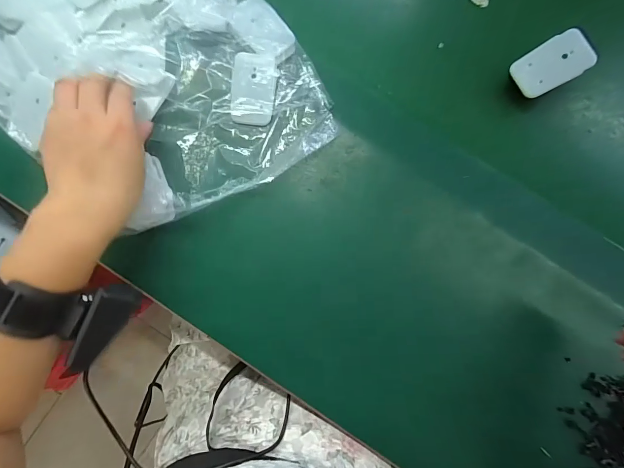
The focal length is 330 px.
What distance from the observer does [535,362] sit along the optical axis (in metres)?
0.322

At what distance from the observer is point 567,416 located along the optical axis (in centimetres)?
31.1

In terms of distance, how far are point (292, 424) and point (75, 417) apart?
0.946 meters

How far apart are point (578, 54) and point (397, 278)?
281 millimetres

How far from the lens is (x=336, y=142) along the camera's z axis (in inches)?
13.36

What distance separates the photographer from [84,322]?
0.253 meters

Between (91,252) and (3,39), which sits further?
(3,39)

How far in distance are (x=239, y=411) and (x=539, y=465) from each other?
292 millimetres

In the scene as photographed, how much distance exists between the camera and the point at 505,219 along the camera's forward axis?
359mm

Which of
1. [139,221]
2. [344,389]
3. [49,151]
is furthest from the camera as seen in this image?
[344,389]

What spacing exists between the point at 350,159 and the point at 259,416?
0.279m

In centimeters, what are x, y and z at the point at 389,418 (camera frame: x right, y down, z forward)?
(8.5, 20.4, 36.4)

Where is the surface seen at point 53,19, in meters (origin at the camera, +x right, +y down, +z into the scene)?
(-0.245, -0.203, 0.316)

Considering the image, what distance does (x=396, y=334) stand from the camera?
38.1 cm

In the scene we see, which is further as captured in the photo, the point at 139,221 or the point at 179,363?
the point at 179,363

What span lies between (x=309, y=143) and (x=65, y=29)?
9.97 inches

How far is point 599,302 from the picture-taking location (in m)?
0.324

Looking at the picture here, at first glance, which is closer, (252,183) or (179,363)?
(252,183)

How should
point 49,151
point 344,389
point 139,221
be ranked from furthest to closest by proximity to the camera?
point 344,389 > point 139,221 > point 49,151

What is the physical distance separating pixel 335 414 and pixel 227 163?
0.314 m

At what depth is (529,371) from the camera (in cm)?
32.1

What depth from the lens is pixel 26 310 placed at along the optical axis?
8.92 inches

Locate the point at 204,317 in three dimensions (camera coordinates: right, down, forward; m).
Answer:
(-0.121, 0.094, 0.371)
